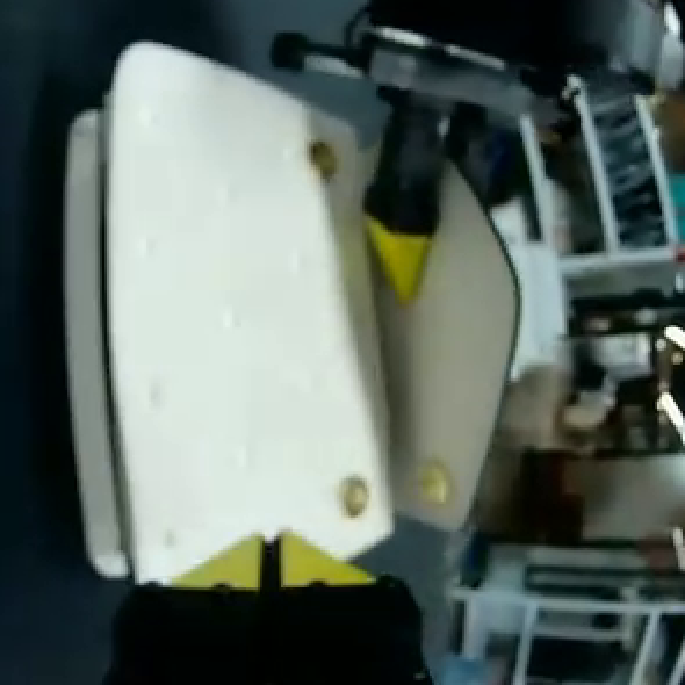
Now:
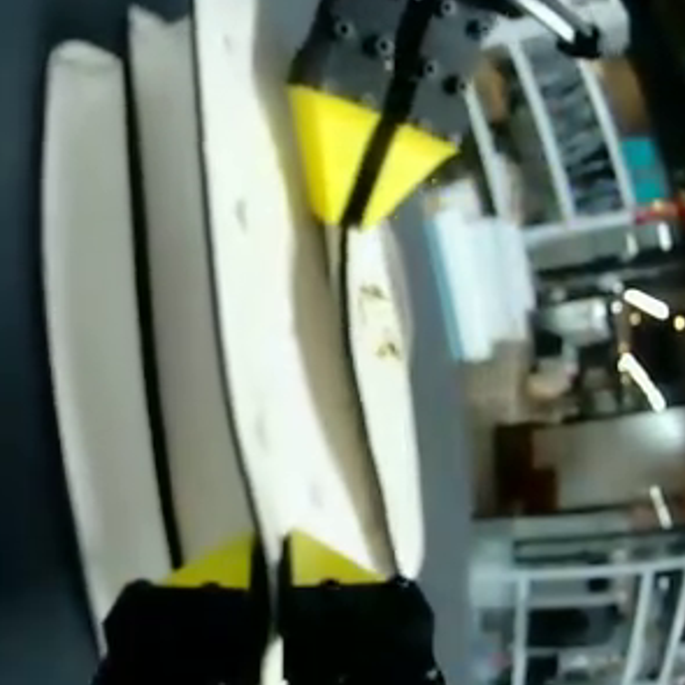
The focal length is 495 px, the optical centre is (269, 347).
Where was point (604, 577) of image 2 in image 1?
[612, 613]
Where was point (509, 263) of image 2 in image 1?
[545, 290]
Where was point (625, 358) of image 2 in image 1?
[664, 397]
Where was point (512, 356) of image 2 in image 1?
[550, 384]
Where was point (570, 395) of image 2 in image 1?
[605, 429]
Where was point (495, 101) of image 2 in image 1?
[549, 128]
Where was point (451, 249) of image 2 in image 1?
hidden
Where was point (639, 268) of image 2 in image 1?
[680, 306]
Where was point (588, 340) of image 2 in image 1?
[630, 375]
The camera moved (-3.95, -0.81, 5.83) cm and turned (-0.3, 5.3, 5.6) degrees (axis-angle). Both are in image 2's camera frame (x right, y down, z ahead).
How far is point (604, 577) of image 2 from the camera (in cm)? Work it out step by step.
Match in image 1: (612, 613)
Lens distortion: too large to triangulate
Depth by eye ≈ 248.6 cm
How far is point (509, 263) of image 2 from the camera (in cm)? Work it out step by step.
Match in image 1: (545, 290)
Lens distortion: too large to triangulate
Depth by eye ≈ 153.0 cm
